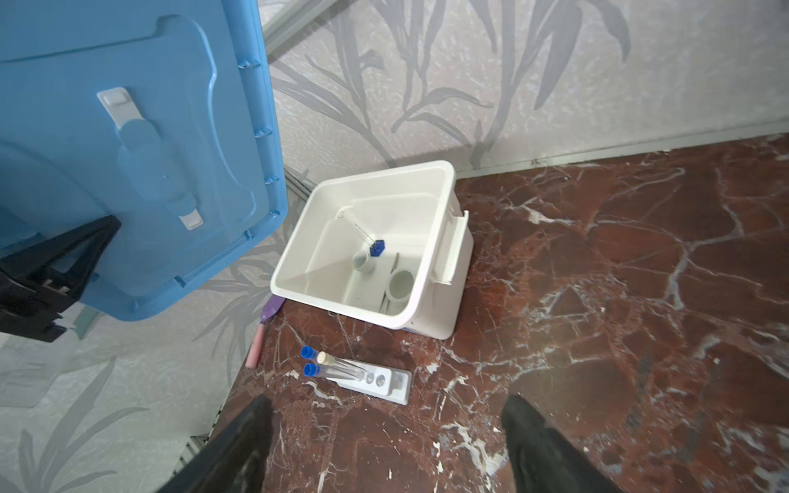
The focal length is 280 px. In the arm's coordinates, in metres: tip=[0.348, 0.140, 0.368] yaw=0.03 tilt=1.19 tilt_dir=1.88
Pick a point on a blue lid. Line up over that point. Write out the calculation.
Blue lid: pixel (141, 134)
Spot straight below the gripper: (550, 448)
Offset right in the picture ~ -0.193 m
Offset up in the picture ~ 0.206 m
Picture right, in the arm's axes = (cos(yaw), sin(yaw)) = (cos(0.03), sin(0.03)) = (1.000, 0.030)
Picture up, in the arm's axes = (-sin(yaw), cos(yaw)) = (-0.030, 1.000)
Move = offset right * picture right + offset up * picture up = -0.193 * (1.000, 0.030) + 0.206 * (-0.030, 1.000) = (-0.199, 0.200) m
New position = tip + move = (0.348, 0.140) + (-0.199, 0.200) = (0.149, 0.340) m
Length of the move = sqrt((-0.199)**2 + 0.200**2) = 0.282 m
Lined up already (within 0.02 m)? 0.282 >= 0.02, so no
